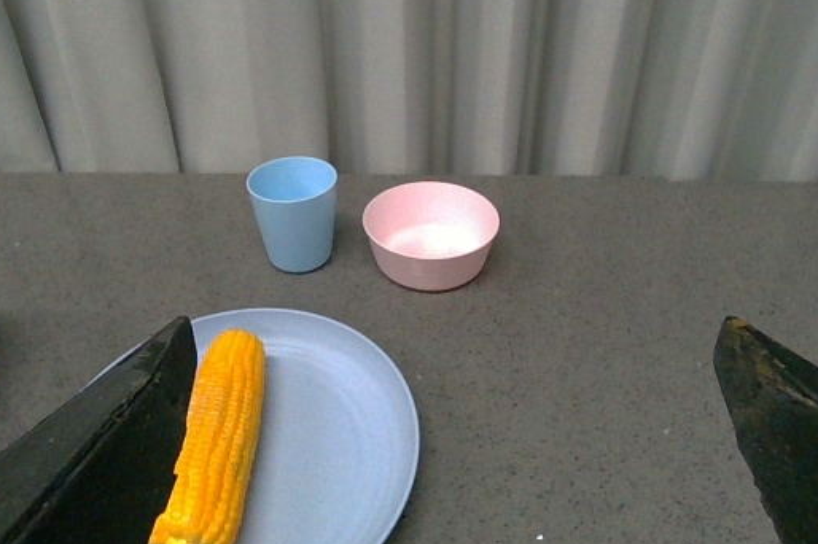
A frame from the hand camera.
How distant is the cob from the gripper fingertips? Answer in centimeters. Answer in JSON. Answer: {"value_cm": 27.7}
